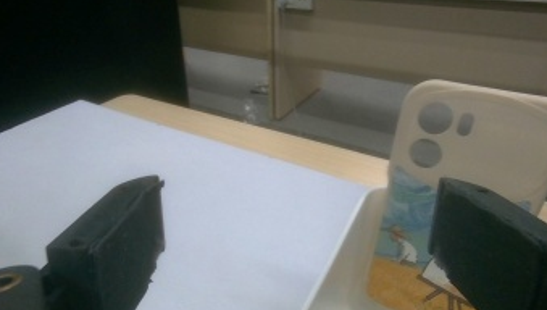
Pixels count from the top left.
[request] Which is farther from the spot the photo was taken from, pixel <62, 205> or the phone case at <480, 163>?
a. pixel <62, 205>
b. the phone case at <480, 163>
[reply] a.
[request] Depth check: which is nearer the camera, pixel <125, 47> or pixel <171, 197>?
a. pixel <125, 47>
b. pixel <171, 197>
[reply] b.
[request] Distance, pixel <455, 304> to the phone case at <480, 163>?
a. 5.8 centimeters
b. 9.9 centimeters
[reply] b.
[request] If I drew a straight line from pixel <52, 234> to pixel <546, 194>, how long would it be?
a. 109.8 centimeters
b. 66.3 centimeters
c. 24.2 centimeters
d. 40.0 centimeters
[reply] d.
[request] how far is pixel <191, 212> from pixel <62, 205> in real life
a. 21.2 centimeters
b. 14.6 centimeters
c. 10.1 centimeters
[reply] b.
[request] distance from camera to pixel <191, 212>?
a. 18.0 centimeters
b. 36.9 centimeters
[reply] b.
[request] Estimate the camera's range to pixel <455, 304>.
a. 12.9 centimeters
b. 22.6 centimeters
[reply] b.
